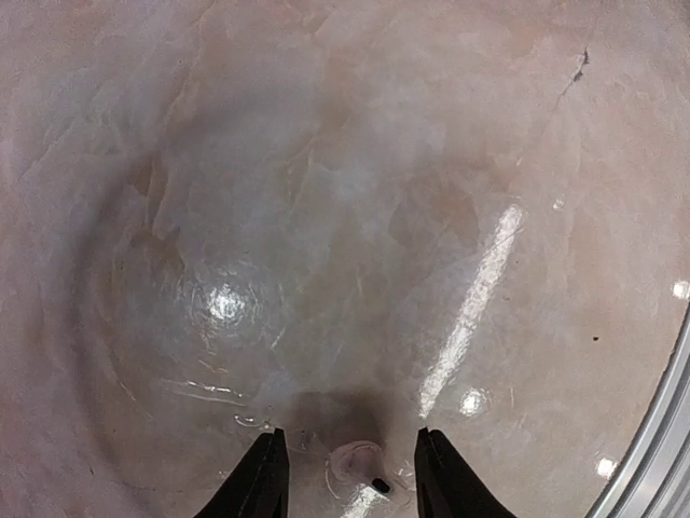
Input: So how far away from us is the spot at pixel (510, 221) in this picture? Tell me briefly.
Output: About 4.7 inches from the camera.
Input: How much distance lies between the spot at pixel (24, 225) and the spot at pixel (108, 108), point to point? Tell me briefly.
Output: roughly 2.3 inches
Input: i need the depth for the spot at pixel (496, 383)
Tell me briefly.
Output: Looks like 4.7 inches.
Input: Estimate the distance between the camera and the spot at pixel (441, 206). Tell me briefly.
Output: Around 4.7 inches.
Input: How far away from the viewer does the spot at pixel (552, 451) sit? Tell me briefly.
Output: Roughly 4.7 inches from the viewpoint.
